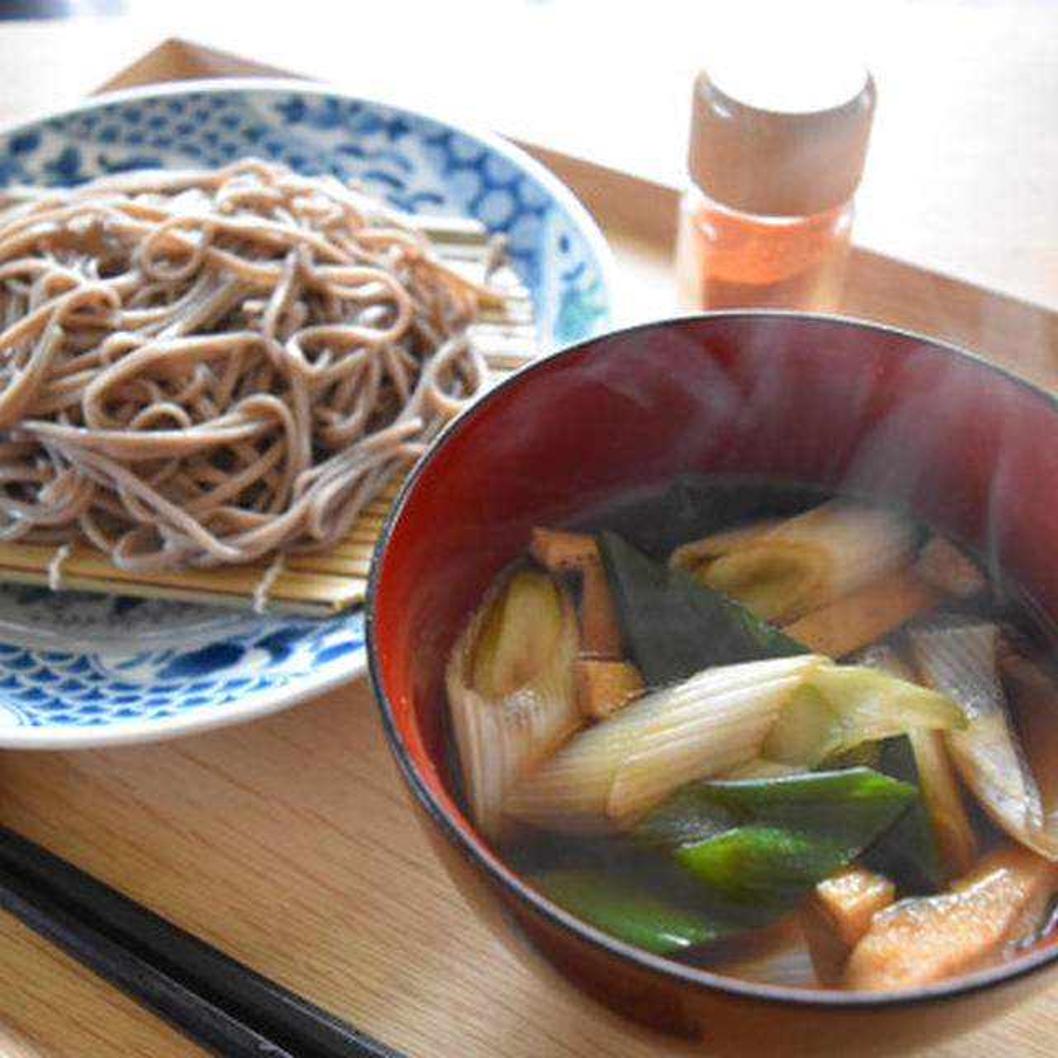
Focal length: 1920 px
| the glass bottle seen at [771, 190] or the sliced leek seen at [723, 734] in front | the sliced leek |
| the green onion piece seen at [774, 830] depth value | 259 mm |
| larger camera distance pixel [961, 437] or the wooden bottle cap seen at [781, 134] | the wooden bottle cap seen at [781, 134] |
